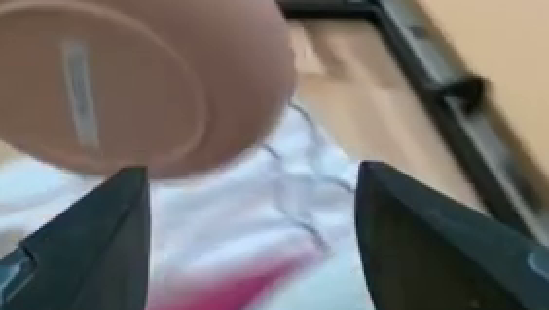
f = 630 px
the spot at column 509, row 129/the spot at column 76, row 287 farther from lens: spot at column 509, row 129
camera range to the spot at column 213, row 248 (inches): 21
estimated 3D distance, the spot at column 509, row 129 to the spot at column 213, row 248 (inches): 15
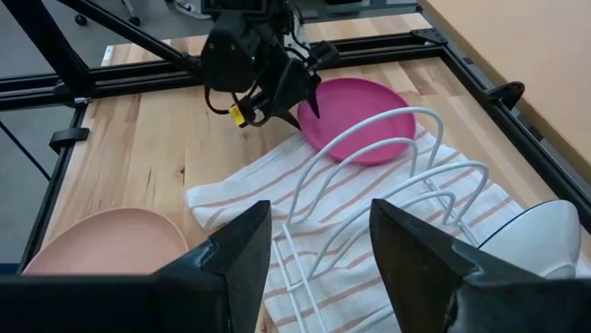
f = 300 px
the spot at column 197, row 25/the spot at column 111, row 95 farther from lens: spot at column 197, row 25
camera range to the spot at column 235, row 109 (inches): 17
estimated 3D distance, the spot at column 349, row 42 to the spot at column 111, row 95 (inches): 20
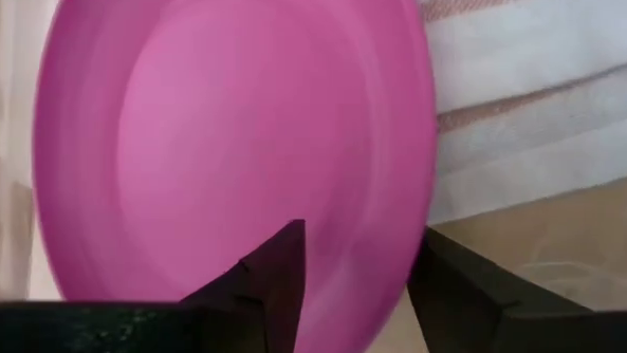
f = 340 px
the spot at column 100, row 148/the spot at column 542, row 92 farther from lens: spot at column 100, row 148
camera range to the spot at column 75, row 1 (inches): 6
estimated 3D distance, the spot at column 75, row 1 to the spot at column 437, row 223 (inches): 7
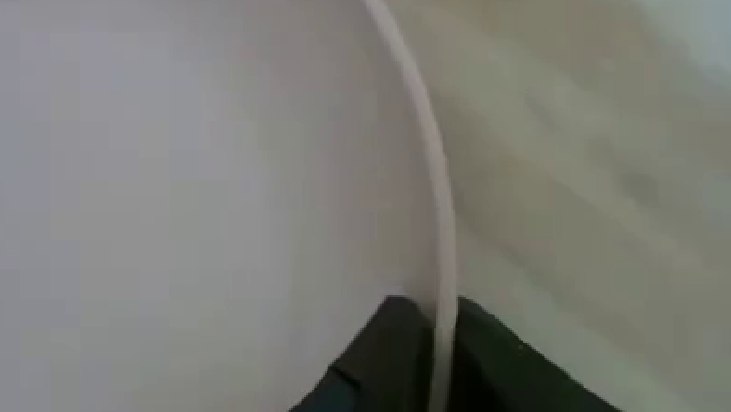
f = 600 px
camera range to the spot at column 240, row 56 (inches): 5
